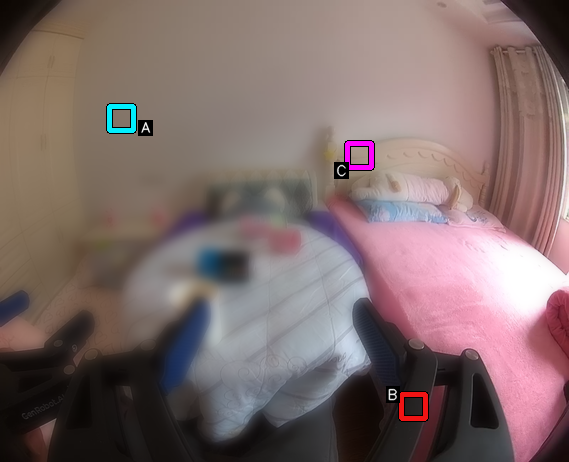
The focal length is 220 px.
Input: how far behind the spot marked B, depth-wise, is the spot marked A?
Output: ~1.140 m
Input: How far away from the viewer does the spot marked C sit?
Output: ~1.368 m
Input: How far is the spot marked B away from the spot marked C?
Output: ~1.562 m
